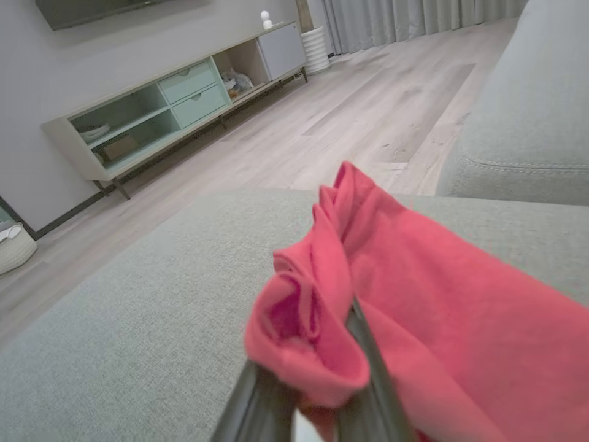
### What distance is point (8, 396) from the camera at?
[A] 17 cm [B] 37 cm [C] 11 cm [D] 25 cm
[D] 25 cm

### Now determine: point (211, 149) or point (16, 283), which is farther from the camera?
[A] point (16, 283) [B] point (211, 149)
[B] point (211, 149)

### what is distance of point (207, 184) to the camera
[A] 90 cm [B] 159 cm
[B] 159 cm

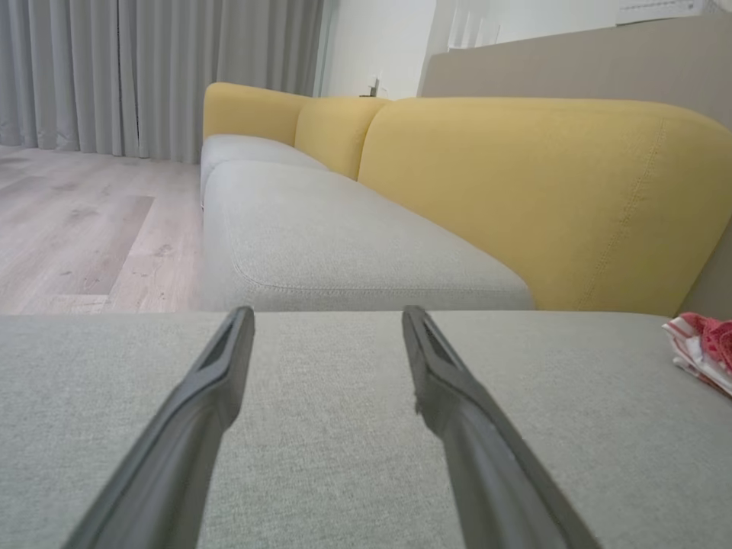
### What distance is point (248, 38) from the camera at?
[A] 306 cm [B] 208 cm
[A] 306 cm

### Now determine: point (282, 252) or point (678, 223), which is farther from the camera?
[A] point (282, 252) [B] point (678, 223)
[B] point (678, 223)

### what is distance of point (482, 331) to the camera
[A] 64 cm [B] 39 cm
[B] 39 cm

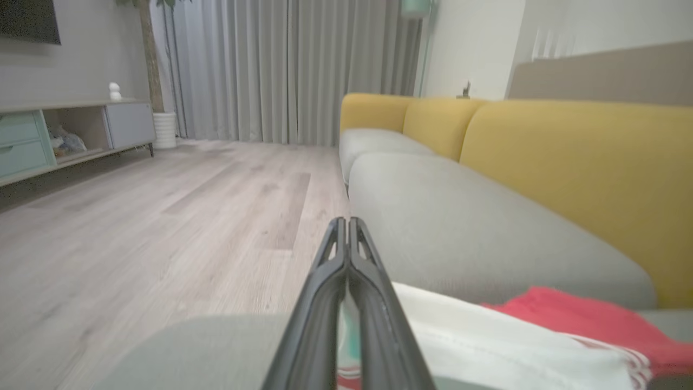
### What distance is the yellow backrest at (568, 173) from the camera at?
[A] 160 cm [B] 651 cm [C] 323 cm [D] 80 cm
[D] 80 cm

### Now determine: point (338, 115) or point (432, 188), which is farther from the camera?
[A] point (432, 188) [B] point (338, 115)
[B] point (338, 115)

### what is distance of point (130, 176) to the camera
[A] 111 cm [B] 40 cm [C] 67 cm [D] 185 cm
[D] 185 cm

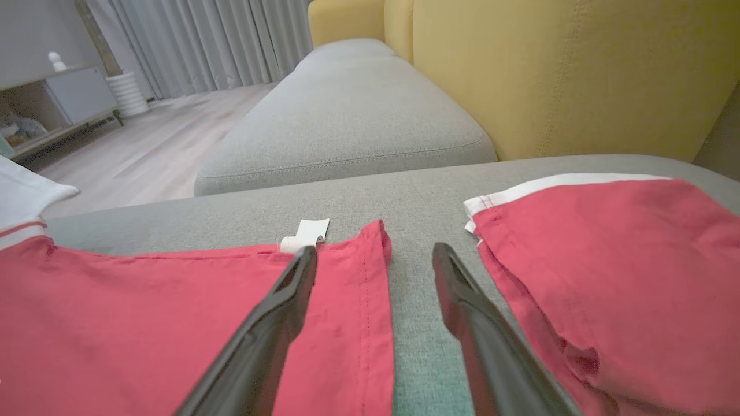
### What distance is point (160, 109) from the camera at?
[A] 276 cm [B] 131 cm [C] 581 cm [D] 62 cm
[A] 276 cm

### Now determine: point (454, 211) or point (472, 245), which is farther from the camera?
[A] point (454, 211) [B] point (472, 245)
[A] point (454, 211)

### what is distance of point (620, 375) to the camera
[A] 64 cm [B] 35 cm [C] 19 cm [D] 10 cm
[D] 10 cm

